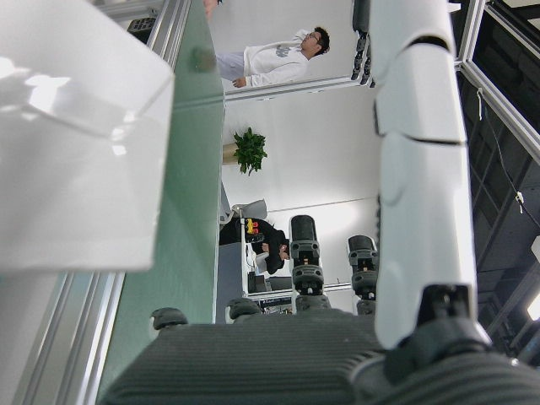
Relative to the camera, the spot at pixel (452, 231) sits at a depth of 10.1 centimeters.
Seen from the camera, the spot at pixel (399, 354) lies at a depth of 9.9 centimeters.
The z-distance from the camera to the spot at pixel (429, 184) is 10.4 centimeters.
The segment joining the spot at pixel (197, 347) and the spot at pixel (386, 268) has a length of 6.1 centimeters.
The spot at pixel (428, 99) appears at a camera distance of 11.0 centimeters.
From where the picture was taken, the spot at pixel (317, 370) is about 10.4 centimeters away.
